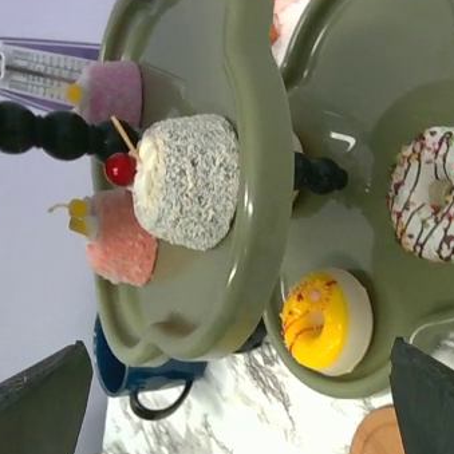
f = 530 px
> If someone pokes the right side of the pink sweet at (x=121, y=248) from the camera's perspective, does it slide farther or closer with respect to the yellow doughnut at (x=327, y=318)?
farther
> Which of the yellow doughnut at (x=327, y=318) or the pink sweet at (x=121, y=248) leaves more empty space between itself and the bottom of the image?
the pink sweet
> If you crop this photo from the top edge downward, is the yellow doughnut at (x=327, y=318) the last of the two to be cut away, compared with the pink sweet at (x=121, y=248)?
yes
> After mirroring the image horizontally, which of the two has the larger x coordinate, the pink sweet at (x=121, y=248) or the yellow doughnut at (x=327, y=318)?
the pink sweet
